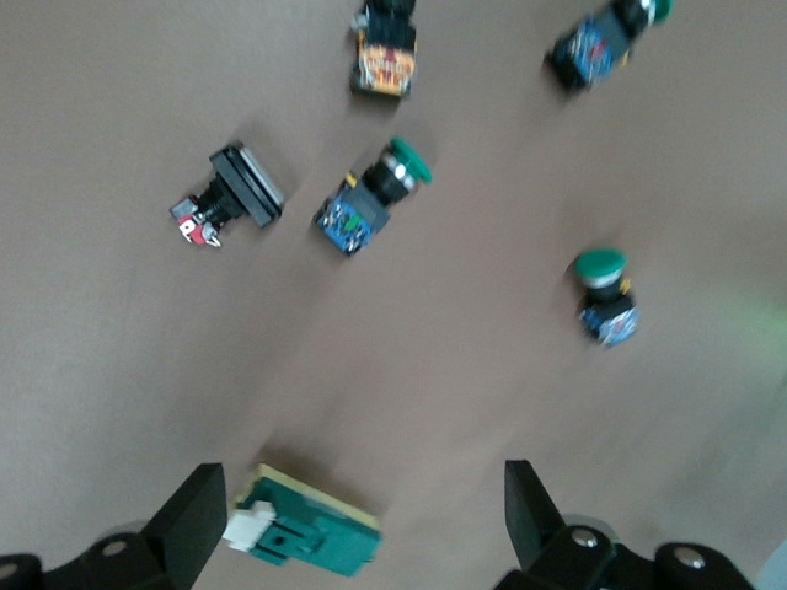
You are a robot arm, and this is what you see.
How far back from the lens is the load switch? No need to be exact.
about 36 centimeters
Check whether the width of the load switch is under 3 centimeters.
no
